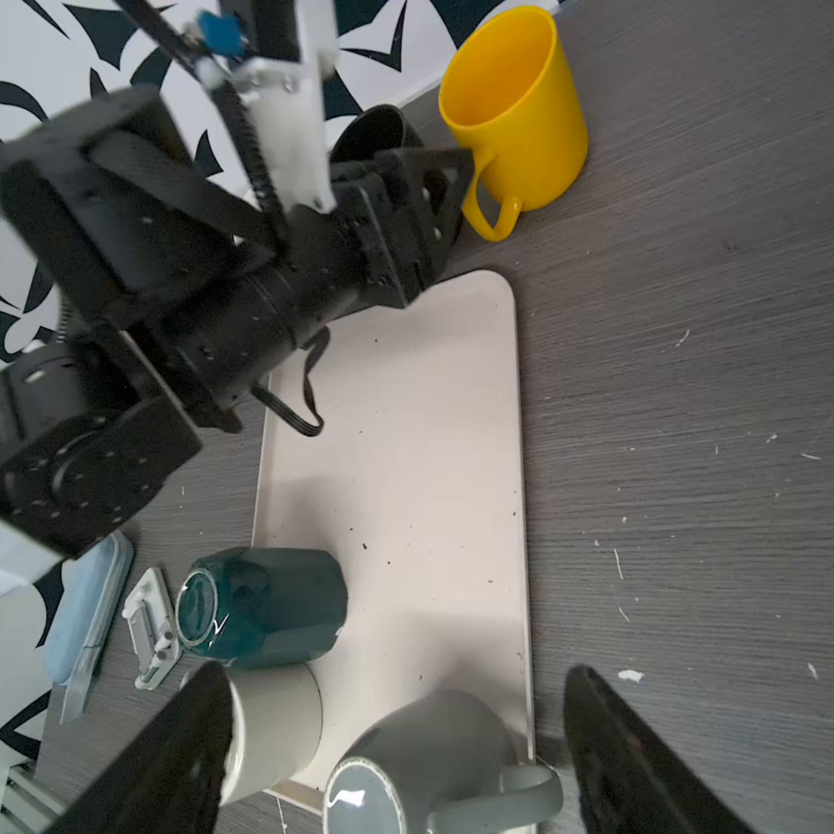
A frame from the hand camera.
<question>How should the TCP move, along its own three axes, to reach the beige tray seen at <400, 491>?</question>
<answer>right by 7 mm, then down by 132 mm, then forward by 255 mm</answer>
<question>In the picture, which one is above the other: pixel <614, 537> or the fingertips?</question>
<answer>pixel <614, 537></answer>
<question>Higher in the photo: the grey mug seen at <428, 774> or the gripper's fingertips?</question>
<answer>the gripper's fingertips</answer>
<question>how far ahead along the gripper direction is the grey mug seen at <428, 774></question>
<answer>72 mm</answer>
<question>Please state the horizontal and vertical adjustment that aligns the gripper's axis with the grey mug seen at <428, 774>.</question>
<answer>right by 18 mm, then down by 165 mm</answer>
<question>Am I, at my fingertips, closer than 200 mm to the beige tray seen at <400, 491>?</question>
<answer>no</answer>
